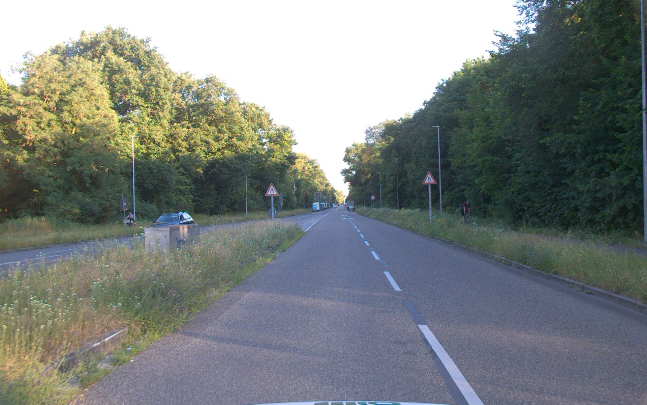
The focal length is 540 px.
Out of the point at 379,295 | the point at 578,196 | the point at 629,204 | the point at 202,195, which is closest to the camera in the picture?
the point at 379,295

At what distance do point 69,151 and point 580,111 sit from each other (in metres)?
42.6

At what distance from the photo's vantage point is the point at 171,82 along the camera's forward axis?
62402mm

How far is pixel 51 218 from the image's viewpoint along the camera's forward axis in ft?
140

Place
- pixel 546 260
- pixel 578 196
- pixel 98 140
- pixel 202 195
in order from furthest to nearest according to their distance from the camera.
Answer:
pixel 202 195 > pixel 98 140 > pixel 578 196 > pixel 546 260

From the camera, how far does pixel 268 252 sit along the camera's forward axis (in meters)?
17.0

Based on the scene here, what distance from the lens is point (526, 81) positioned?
22.8 meters

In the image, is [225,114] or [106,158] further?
[225,114]

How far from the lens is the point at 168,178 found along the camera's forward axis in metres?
59.6

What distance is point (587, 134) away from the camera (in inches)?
854

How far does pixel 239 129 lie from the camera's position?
7622 cm

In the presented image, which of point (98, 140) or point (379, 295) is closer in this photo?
point (379, 295)

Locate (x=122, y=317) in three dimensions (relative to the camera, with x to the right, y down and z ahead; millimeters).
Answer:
(-2392, 1303, 6314)

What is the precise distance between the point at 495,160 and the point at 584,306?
2463 cm

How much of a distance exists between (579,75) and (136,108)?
52838 mm

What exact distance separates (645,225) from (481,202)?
17.8 metres

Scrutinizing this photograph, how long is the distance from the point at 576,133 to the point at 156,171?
4544 cm

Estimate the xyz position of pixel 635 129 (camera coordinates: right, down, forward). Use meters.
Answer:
(10.63, -2.32, 18.87)

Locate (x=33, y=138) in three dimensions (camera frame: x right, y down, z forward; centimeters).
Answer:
(-2367, -460, 4369)

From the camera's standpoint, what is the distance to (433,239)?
26123 mm

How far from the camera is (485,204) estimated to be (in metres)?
37.9

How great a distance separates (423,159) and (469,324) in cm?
5162
